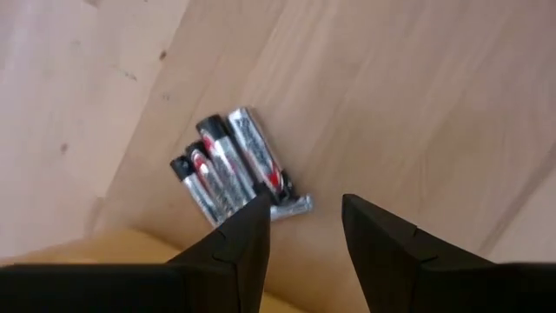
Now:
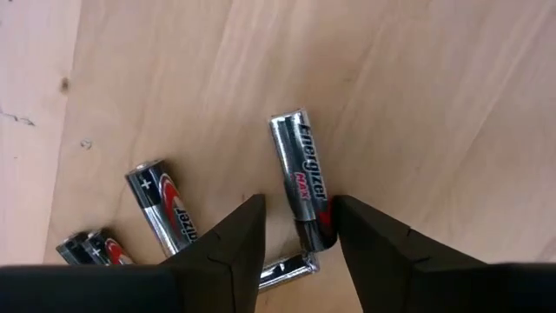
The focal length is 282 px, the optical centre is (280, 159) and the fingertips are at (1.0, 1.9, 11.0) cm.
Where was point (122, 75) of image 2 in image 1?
[200, 53]
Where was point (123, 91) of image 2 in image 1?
[199, 64]
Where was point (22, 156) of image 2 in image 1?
[121, 99]
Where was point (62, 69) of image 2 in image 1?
[164, 45]
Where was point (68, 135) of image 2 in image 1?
[156, 88]
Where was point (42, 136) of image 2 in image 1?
[138, 88]
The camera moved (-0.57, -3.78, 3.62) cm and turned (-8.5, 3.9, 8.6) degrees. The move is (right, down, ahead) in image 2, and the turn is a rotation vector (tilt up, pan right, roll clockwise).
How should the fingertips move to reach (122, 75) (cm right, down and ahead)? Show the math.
In image 1: (200, 53)
Lens distortion: small
Corrected for the turn = (200, 53) rotated by (8.5, -3.9, -8.6) degrees = (153, 15)
Shift in y = 15 − 75 = -60 px
Pixels from centre = 15 − 159 = -144 px
Depth = (focal length × move down − pixels from centre × move ahead) ÷ shift = (282 × (-3.78) − (-144) × 3.62) ÷ (-60) = (-1065.96 − (-521.28)) ÷ (-60) = -544.68 ÷ (-60) = 9.1 cm
Right of the camera = (x − centre x) × depth ÷ focal length = (122 − 280) × 9.1 ÷ 282 = -5.1 cm
Down from the camera = (y − centre y) × depth ÷ focal length = (75 − 159) × 9.1 ÷ 282 = -2.7 cm
From the fingertips = (right, down, depth) − fingertips = (-5.1, -2.7, 9.1) − (1.0, 1.9, 11.0) = (-6.1, -4.6, -1.9) cm
Between the fingers? no
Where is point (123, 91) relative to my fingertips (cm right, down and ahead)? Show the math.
In image 1: (199, 64)
Lens distortion: small
Corrected for the turn = (199, 64) rotated by (8.5, -3.9, -8.6) degrees = (154, 28)
Shift in y = 28 − 91 = -63 px
Pixels from centre = 28 − 159 = -131 px
Depth = (focal length × move down − pixels from centre × move ahead) ÷ shift = (282 × (-3.78) − (-131) × 3.62) ÷ (-63) = (-1065.96 − (-474.22)) ÷ (-63) = -591.74 ÷ (-63) = 9.4 cm
Right of the camera = (x − centre x) × depth ÷ focal length = (123 − 280) × 9.4 ÷ 282 = -5.2 cm
Down from the camera = (y − centre y) × depth ÷ focal length = (91 − 159) × 9.4 ÷ 282 = -2.3 cm
From the fingertips = (right, down, depth) − fingertips = (-5.2, -2.3, 9.4) − (1.0, 1.9, 11.0) = (-6.2, -4.2, -1.6) cm
Between the fingers? no
